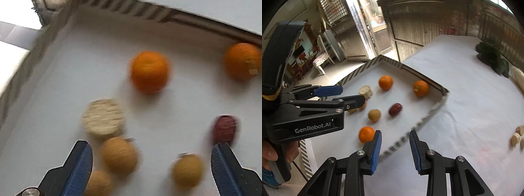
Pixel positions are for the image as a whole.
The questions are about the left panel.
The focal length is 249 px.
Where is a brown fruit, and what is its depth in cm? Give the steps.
Position in the image: (188, 170)
Endpoints: (170, 172), (204, 172)
Apparent size = 204 - 170 = 34 px
Actual size ≈ 2.3 cm
Depth = focal length × actual size / apparent size = 249 × 2.3 / 34 = 16.8 cm
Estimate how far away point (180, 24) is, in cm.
21.9
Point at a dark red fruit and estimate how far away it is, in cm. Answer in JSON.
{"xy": [225, 128], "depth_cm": 17.5}
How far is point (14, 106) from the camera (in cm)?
18.3
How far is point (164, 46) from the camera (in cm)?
22.9
